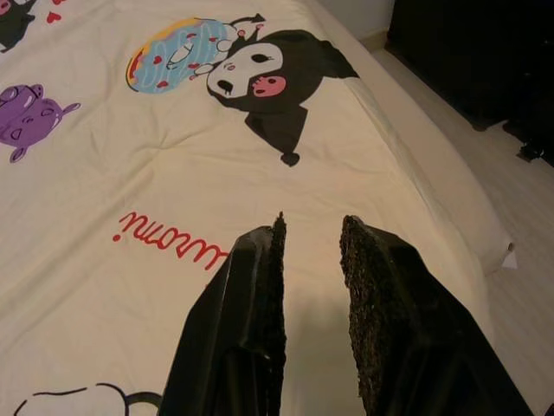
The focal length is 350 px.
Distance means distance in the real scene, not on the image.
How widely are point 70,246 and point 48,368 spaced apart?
90 mm

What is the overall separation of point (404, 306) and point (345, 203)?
0.21 m

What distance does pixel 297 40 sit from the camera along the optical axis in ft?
1.22

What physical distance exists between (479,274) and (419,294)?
22.8 centimetres

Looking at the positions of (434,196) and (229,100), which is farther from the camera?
(229,100)

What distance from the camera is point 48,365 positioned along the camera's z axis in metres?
0.24

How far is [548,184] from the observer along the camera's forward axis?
0.81 metres

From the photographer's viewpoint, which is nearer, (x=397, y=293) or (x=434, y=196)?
(x=397, y=293)

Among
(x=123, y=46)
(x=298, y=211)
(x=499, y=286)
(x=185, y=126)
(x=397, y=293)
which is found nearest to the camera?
(x=397, y=293)

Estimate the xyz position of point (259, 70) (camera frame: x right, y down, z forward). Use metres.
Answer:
(-0.017, -0.137, 0.358)

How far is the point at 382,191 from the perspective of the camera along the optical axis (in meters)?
0.27

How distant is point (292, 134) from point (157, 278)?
165 mm

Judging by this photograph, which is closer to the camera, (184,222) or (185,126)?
(184,222)

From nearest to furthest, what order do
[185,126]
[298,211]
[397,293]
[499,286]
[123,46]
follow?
[397,293], [298,211], [185,126], [123,46], [499,286]

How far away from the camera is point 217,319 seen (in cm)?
6.6

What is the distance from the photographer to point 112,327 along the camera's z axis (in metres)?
0.25

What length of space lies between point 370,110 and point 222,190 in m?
0.15

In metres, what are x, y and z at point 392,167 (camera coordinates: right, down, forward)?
(0.095, -0.030, 0.285)

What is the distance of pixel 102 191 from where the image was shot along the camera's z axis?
0.31m

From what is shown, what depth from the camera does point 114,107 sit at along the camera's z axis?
36.3cm

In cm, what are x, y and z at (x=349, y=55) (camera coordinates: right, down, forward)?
(8.3, -17.1, 39.9)

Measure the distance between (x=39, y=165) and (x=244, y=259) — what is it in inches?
13.19

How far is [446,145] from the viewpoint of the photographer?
364mm
